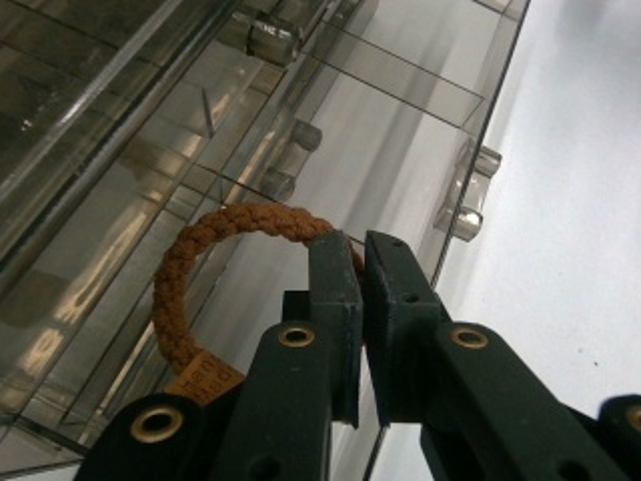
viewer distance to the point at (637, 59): 24.7 cm
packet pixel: not in this picture
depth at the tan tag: 8.2 cm
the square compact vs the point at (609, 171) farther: not found
